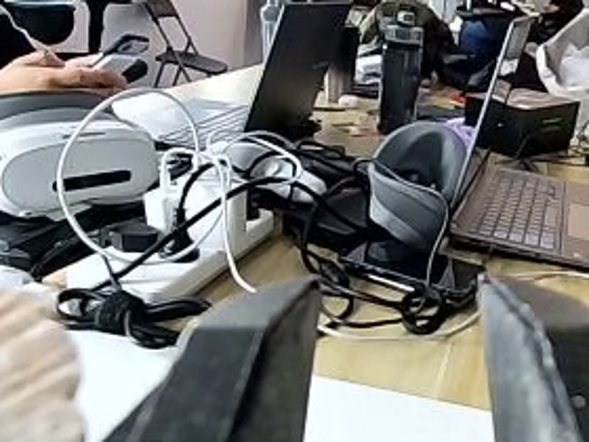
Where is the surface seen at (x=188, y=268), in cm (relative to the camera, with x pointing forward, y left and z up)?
(56.9, 8.9, -4.1)

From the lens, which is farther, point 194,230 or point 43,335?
point 194,230

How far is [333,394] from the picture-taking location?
433mm

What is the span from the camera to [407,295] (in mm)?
558

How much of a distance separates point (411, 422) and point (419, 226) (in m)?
0.280

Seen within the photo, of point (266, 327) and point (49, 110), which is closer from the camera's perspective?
point (266, 327)

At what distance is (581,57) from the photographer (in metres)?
1.444

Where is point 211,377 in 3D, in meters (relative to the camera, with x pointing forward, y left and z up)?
(0.069, 0.009, -0.017)

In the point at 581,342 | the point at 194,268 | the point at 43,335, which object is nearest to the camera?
the point at 581,342

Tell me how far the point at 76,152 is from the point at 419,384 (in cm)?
38.2

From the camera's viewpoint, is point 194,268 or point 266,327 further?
point 194,268

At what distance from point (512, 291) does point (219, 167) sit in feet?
1.708

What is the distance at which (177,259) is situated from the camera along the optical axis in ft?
1.895

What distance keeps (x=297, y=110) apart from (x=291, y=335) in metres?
1.080

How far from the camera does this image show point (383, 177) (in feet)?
2.169

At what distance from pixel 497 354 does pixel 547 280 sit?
1.930 feet

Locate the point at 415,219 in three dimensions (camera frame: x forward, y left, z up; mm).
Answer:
(649, -125, 1)

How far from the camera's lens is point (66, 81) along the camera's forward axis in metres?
0.883

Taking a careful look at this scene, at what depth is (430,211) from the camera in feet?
2.104

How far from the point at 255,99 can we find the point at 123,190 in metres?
0.340

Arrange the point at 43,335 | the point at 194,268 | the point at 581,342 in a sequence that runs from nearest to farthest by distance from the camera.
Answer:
the point at 581,342
the point at 43,335
the point at 194,268

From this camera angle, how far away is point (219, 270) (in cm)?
61.4

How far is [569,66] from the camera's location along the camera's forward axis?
1.448 m
